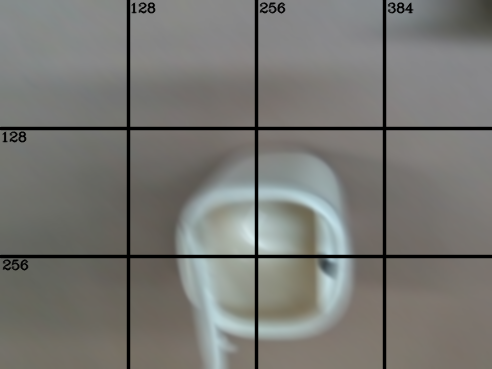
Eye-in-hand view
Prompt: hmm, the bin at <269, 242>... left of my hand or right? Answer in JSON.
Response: {"estimate": "left"}

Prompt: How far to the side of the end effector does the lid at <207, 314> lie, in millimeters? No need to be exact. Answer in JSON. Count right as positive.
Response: {"right_mm": -67}

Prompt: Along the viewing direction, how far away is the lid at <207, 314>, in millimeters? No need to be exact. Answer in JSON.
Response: {"estimate_mm": 344}

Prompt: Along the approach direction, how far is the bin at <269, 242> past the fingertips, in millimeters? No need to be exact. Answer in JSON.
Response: {"estimate_mm": 334}

